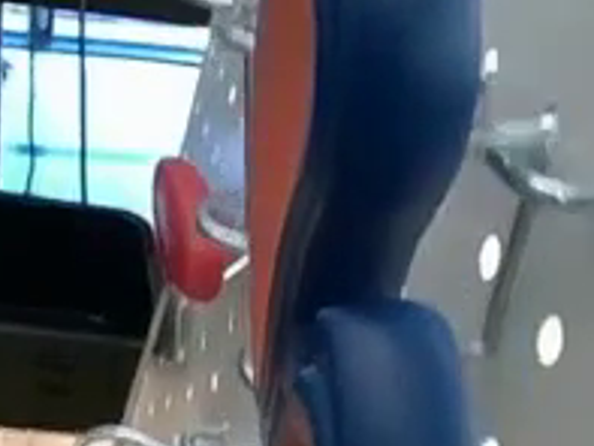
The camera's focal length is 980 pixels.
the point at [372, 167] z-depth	0.072 m.
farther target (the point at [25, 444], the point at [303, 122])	The point at [25, 444].
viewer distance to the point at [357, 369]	0.069 m.
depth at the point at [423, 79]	0.069 m.
